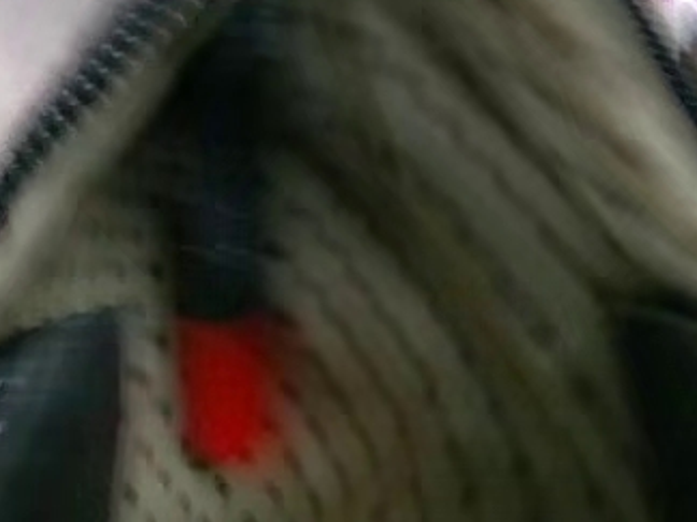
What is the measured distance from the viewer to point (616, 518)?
99 millimetres

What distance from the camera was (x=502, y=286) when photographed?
105 millimetres

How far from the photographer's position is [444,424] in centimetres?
11.9

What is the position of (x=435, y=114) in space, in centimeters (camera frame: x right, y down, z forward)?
(1.0, -1.7, 9.8)

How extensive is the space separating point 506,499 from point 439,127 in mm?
49

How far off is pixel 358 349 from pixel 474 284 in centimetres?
2.5

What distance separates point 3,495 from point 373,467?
0.07m

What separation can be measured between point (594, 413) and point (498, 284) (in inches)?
0.73

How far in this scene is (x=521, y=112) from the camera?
9.0cm

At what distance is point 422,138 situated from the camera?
0.333ft

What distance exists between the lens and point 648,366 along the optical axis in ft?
0.31

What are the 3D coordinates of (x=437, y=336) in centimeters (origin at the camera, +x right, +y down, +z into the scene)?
(1.2, 1.0, 11.6)

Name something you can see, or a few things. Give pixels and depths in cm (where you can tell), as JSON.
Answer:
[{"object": "open pouch", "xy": [454, 435], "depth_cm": 11.8}, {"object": "marker", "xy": [226, 353]}]

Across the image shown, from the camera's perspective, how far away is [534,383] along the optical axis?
0.11m

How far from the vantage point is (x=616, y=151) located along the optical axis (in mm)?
85
